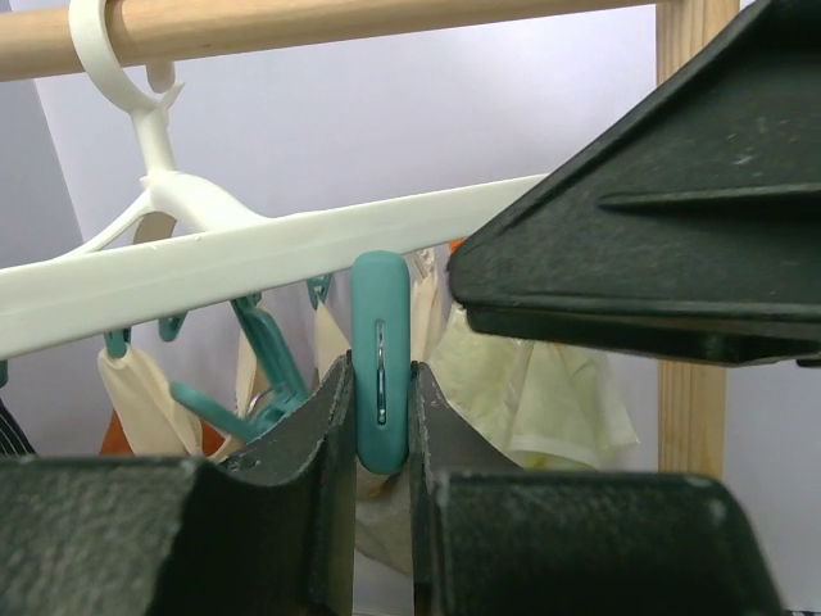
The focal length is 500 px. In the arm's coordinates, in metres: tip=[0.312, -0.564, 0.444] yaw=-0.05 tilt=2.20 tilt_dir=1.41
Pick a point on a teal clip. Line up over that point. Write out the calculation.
Teal clip: at (380, 372)
Spot straight below the gripper: (388, 370)
Offset right in the picture ≈ 0.000 m
Offset up in the picture ≈ -0.021 m
Picture right, in the arm's axes = (cos(yaw), sin(yaw)) = (cos(-0.05), sin(-0.05)) = (0.999, -0.050)
Picture up, in the arm's axes = (-sin(yaw), cos(yaw)) = (0.050, 0.999)
Move = offset right · picture right + offset up · picture up = 0.000 · (0.999, -0.050) + (-0.021) · (0.050, 0.999) = (-0.001, -0.021) m
New position = tip + move = (0.312, -0.564) + (-0.001, -0.021) = (0.311, -0.585) m
Distance to move = √((-0.001)² + (-0.021)²) = 0.021 m
Lined up already (within 0.02 m)? 0.021 ≥ 0.02, so no
